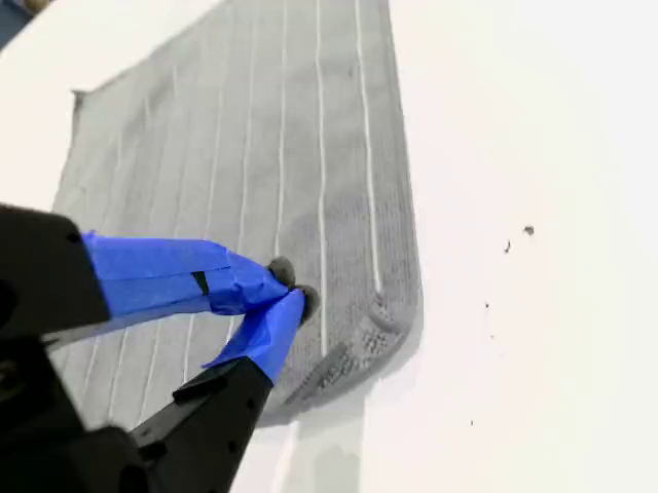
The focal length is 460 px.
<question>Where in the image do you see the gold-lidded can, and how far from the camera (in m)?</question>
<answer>I can't spot any gold-lidded can.</answer>
<question>Point to the towel, then give the depth in m.</question>
<answer>x=258, y=133, 0.248 m</answer>
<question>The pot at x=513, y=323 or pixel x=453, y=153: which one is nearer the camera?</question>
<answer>I don't see any pot in this image.</answer>
